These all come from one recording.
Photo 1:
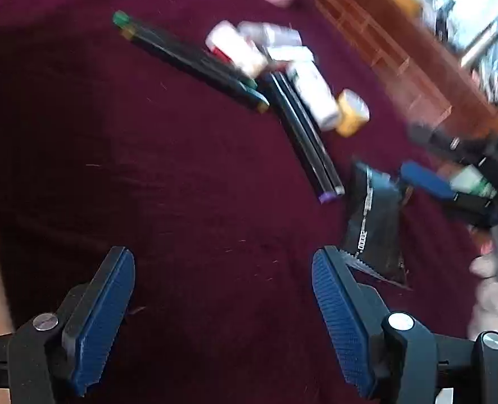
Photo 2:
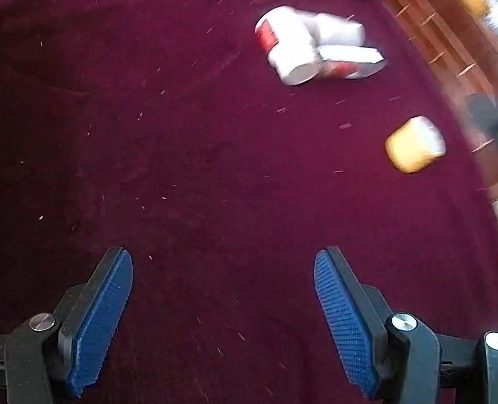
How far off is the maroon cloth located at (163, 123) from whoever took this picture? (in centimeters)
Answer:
18.1
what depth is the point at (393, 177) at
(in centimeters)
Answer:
26.6
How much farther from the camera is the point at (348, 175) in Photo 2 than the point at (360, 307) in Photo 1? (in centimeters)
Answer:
15.2
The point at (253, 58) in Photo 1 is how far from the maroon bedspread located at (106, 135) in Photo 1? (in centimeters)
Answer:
16.9
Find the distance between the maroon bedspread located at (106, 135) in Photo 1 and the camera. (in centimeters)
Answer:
21.2
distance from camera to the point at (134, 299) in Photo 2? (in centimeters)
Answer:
13.8
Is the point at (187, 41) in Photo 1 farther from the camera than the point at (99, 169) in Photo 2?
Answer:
Yes
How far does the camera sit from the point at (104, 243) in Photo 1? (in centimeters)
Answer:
17.6
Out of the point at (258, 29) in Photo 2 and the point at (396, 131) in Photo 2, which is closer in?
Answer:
point at (258, 29) in Photo 2
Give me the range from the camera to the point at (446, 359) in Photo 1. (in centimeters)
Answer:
7.0
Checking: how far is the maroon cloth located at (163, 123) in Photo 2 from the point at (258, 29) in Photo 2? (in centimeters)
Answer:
12.7
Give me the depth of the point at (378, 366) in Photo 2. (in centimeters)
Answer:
7.1
